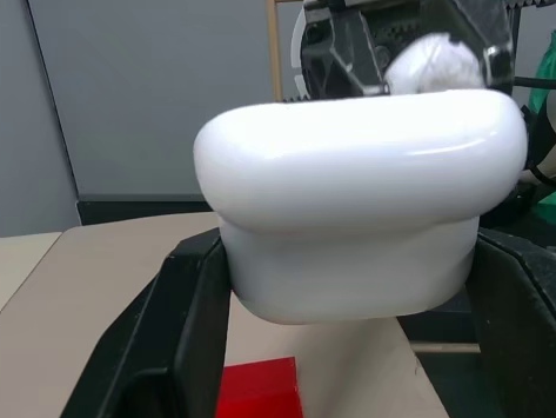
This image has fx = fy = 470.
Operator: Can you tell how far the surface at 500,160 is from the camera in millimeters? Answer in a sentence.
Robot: It's roughly 67 millimetres from the lens.
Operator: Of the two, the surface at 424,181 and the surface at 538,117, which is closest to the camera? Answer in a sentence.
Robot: The surface at 424,181 is nearer.
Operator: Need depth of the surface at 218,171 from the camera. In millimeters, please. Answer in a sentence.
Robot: I'd say 72 millimetres.
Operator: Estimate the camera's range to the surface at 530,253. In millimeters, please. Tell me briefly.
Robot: Looks like 74 millimetres.
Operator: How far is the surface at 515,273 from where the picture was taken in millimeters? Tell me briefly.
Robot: Somewhere near 72 millimetres.
